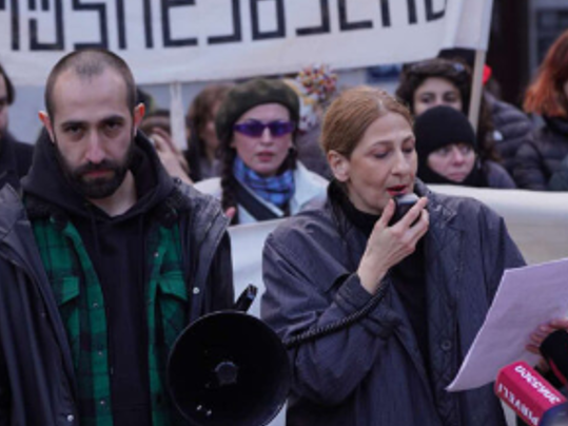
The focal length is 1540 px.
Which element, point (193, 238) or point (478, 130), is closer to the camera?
point (193, 238)

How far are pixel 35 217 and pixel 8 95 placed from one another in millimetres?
2186

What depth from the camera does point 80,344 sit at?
410 cm

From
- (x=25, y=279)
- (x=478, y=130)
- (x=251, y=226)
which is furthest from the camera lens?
(x=478, y=130)

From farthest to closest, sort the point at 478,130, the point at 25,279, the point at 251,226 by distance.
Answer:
the point at 478,130 → the point at 251,226 → the point at 25,279

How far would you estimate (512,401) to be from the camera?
376 centimetres

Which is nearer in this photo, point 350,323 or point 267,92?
point 350,323

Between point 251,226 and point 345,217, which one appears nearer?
point 345,217

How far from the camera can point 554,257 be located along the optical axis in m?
5.45

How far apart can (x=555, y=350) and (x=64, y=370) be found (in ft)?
4.23

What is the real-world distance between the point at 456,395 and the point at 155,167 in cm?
104

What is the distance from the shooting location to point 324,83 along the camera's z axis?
7.36 metres

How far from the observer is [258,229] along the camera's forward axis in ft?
18.4

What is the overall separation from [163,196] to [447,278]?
803 millimetres

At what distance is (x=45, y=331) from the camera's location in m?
4.04

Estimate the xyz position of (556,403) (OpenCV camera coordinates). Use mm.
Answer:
(621, 433, 3516)

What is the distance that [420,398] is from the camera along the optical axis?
416 cm

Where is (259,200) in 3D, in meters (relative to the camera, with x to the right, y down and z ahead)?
(-0.09, -0.05, 5.88)

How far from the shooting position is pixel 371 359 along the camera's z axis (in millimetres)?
4095

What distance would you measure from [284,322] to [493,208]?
1476mm

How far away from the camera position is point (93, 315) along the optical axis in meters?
4.10

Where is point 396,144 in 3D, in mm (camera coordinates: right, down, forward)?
(314, -189, 4296)

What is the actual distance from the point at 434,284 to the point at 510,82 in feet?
28.9
